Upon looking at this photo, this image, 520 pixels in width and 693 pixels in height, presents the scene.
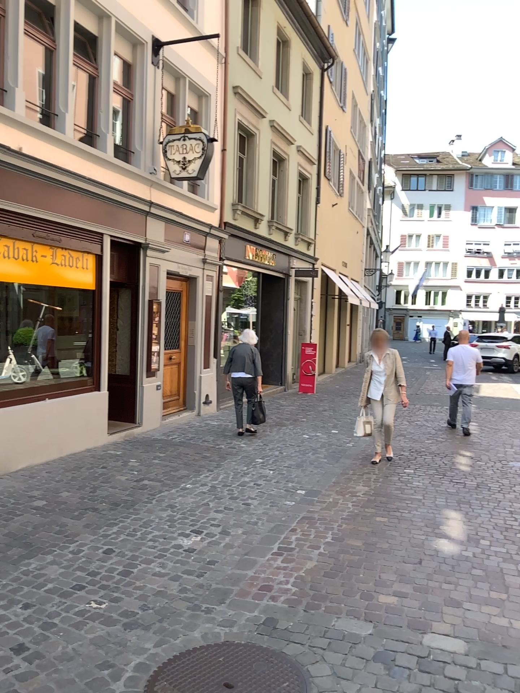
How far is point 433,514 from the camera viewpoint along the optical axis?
4.91m

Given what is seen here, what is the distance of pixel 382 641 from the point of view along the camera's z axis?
2.92m

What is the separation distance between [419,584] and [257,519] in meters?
1.52

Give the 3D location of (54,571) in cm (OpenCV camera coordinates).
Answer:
(-129, 141, 360)

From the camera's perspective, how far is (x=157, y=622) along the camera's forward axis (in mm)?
3061

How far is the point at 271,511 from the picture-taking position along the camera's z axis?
193 inches

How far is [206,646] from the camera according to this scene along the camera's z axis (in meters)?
2.86

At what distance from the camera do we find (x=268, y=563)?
3855mm

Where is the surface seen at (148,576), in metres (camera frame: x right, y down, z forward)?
(-0.70, 1.44, 3.59)

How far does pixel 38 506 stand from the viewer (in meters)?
4.72

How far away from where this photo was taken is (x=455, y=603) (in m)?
3.33

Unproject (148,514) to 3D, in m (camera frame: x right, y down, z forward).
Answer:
(-0.91, 1.38, 4.70)

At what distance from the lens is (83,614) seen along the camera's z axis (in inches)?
122

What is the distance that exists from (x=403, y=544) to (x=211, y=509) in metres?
1.62
